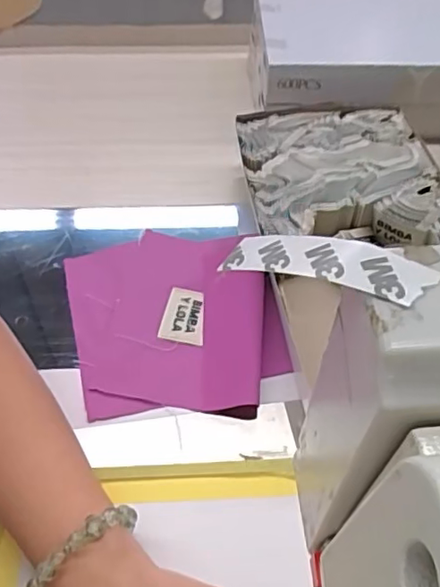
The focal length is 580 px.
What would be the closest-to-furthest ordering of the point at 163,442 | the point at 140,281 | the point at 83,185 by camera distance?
1. the point at 163,442
2. the point at 140,281
3. the point at 83,185

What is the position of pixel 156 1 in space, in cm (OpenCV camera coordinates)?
(-10.4, -47.5, 99.8)

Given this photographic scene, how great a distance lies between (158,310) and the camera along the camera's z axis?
0.444 meters

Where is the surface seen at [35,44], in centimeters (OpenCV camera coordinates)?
(-21.7, -29.1, 71.1)

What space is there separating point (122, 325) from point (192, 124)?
0.941 ft

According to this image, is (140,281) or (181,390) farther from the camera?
(140,281)

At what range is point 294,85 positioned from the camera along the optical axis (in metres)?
0.580

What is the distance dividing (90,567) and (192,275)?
239 mm

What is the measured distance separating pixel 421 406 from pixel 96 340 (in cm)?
32.5

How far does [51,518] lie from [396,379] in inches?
9.77

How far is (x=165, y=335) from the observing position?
0.430 meters

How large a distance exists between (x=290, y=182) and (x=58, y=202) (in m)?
0.213

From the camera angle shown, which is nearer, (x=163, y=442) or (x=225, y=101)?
(x=163, y=442)

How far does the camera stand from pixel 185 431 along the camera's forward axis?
38.3 centimetres

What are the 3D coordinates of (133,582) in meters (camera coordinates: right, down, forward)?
(-0.044, 0.147, 0.283)

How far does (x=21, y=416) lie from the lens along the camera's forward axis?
13.11 inches

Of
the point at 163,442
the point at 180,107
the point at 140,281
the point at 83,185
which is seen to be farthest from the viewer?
the point at 180,107

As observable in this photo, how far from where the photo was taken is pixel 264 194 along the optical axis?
485 millimetres

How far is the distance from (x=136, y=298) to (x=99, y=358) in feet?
0.199

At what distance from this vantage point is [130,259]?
478 mm

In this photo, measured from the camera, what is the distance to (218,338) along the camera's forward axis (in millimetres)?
429

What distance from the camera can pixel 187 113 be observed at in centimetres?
64.6

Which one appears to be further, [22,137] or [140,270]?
[22,137]
